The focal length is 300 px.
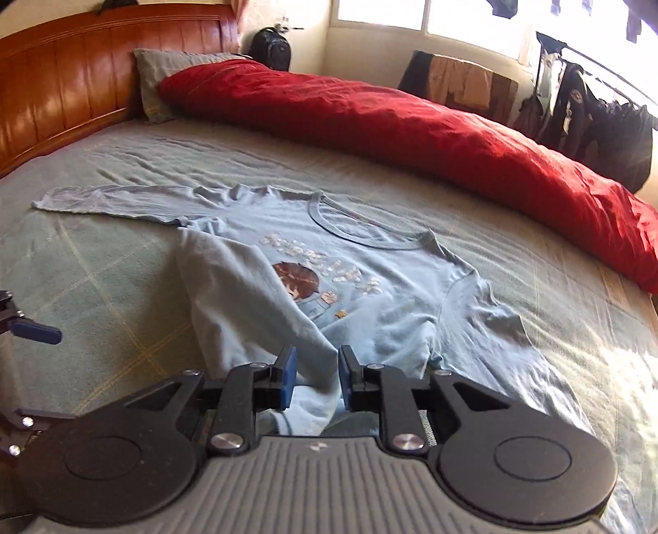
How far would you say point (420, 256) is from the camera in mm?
404

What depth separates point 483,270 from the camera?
1.289ft

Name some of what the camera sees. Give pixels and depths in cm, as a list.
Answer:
- grey pillow [165, 70]: 93.7 cm
- light blue long-sleeved shirt [383, 296]: 32.6 cm
- red duvet [432, 127]: 61.1 cm

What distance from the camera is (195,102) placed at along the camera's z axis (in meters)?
0.881

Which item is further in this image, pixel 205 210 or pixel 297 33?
pixel 297 33

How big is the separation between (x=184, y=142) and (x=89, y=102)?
25.73 inches

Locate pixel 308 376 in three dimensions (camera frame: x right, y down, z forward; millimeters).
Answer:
(-7, 67, 211)

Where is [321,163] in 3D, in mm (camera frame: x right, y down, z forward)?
(9, -264, 647)

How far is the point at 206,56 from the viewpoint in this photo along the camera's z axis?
3.680 ft

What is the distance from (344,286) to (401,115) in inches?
21.38

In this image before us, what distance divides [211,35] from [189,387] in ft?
5.780

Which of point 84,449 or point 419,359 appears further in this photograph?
point 419,359

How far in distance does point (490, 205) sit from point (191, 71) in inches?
46.66

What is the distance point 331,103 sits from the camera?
0.696 metres

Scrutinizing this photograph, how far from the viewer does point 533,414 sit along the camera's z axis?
0.058 m

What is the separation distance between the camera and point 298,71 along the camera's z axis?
6.522 feet

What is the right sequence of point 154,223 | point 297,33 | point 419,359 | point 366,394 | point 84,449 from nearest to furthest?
point 84,449 → point 366,394 → point 419,359 → point 154,223 → point 297,33

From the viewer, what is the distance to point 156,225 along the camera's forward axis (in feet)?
1.316
